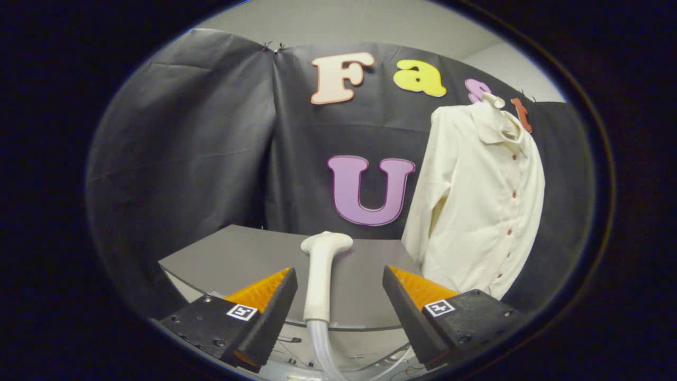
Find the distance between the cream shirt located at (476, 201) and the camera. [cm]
25.7cm.

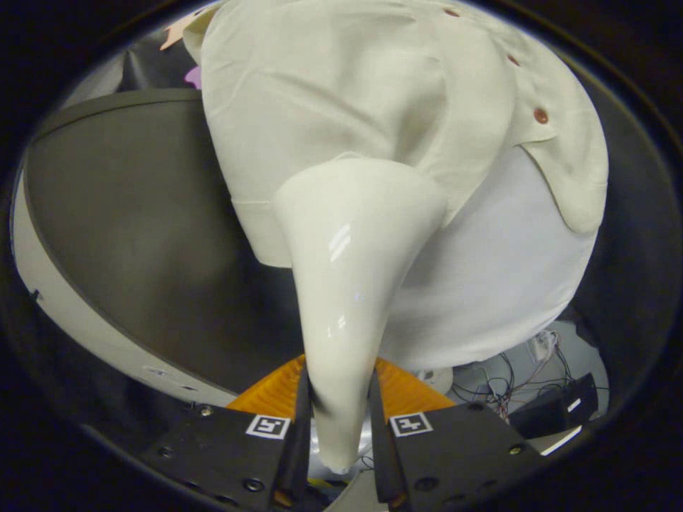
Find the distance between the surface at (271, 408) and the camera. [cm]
7.8cm.

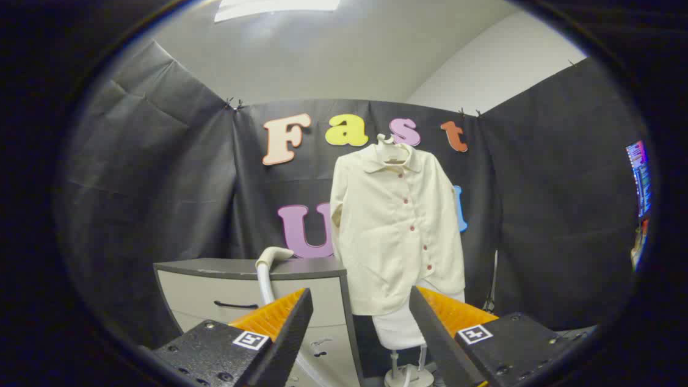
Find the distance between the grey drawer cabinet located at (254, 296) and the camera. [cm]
35.9cm.

